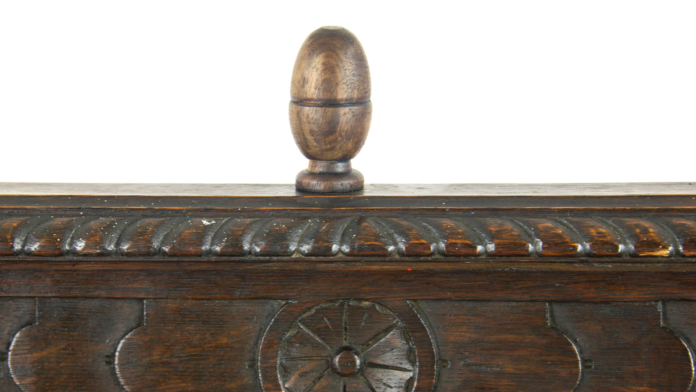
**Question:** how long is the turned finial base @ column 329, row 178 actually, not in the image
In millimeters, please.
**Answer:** 35 mm

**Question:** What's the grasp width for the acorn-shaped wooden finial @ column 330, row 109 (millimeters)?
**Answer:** 41 mm

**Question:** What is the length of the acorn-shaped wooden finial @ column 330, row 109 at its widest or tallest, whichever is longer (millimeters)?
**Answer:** 83 mm

